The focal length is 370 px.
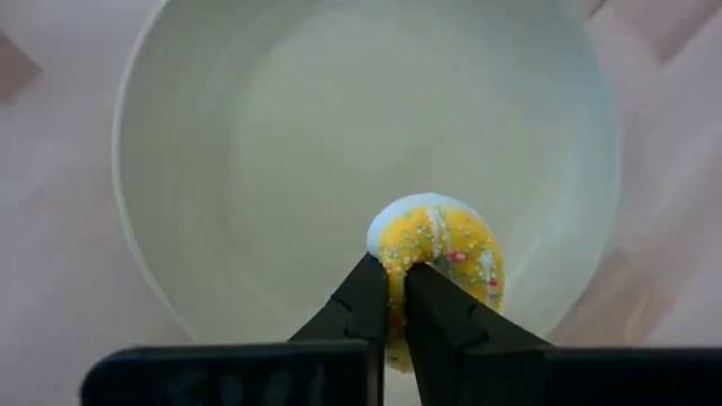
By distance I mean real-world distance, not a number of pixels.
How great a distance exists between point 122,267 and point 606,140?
23.4 centimetres

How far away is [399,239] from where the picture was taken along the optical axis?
0.311ft

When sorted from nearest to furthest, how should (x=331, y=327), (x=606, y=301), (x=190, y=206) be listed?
1. (x=331, y=327)
2. (x=190, y=206)
3. (x=606, y=301)

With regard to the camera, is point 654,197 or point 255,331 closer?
point 255,331

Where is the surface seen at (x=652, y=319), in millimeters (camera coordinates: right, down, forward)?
(158, 62, 197)

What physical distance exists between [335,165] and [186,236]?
0.242 feet

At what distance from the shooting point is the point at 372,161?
176 mm

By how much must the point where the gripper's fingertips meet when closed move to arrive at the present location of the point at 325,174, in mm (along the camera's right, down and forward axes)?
(-28, -35, 63)

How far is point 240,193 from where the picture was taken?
167 millimetres

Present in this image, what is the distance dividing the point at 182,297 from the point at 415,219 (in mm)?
122

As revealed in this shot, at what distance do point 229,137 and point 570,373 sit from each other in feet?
0.528

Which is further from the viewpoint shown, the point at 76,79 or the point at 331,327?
the point at 76,79

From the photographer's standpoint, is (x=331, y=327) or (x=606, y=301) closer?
(x=331, y=327)

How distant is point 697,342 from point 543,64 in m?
0.175

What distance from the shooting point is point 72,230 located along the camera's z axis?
0.555 feet

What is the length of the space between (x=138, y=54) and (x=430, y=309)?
17.8 centimetres

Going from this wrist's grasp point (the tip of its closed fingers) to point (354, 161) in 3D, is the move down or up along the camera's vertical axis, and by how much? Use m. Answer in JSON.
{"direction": "up", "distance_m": 0.041}

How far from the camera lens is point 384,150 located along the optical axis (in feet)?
0.580

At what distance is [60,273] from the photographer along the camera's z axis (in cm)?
16.8

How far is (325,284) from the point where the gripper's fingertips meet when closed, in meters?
0.068

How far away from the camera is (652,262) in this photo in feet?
0.648

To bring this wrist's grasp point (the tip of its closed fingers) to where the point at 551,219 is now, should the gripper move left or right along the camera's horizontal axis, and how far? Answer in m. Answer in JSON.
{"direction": "right", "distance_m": 0.082}

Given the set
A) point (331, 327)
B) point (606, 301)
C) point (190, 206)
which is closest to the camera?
point (331, 327)

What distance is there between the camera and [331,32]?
17.3 centimetres

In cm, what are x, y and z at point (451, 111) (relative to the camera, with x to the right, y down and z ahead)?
(4.3, -4.7, 18.0)

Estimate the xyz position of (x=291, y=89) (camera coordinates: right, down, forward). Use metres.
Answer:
(-0.034, -0.055, 0.171)

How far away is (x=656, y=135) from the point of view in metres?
0.199
